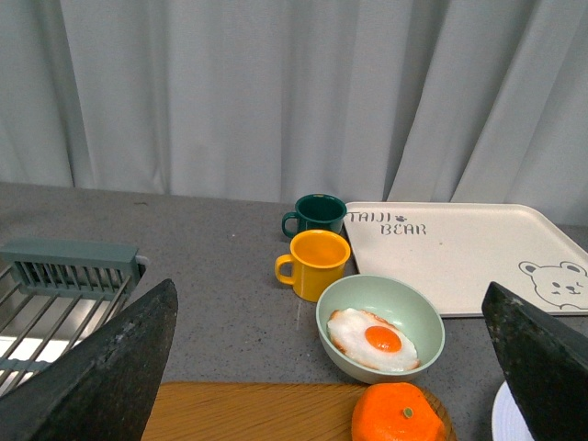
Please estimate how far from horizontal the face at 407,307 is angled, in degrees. 65
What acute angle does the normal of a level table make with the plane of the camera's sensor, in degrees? 32
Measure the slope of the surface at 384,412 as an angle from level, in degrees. 11
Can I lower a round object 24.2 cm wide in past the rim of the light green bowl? nope
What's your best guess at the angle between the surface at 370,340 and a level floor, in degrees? 1
